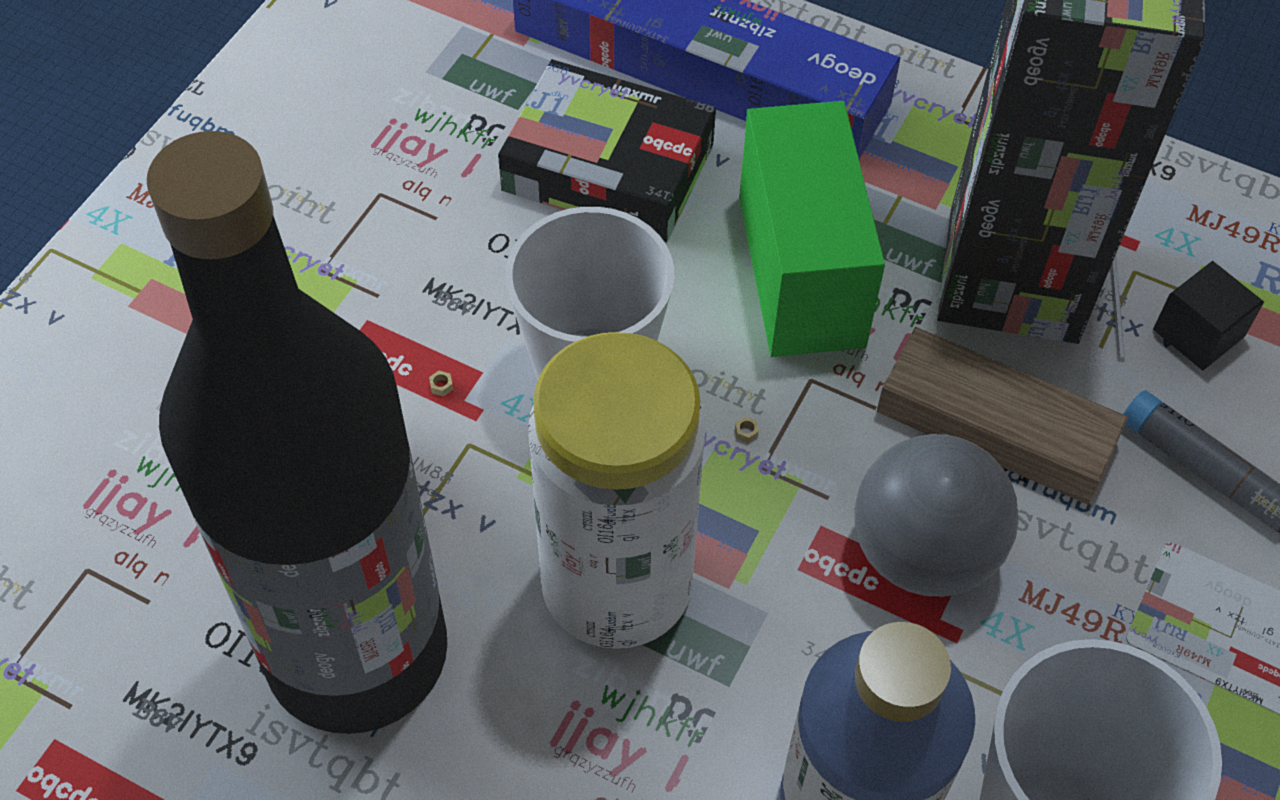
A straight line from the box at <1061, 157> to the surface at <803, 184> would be 11.9 centimetres long.
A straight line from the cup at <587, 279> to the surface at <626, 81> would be 12.7 centimetres long.
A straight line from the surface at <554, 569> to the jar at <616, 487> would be 8.4 centimetres long.
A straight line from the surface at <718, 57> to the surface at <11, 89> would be 116.9 centimetres long.
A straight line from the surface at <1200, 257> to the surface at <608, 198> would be 28.6 centimetres long.
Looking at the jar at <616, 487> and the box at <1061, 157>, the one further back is the box.
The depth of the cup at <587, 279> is 75.1 centimetres.
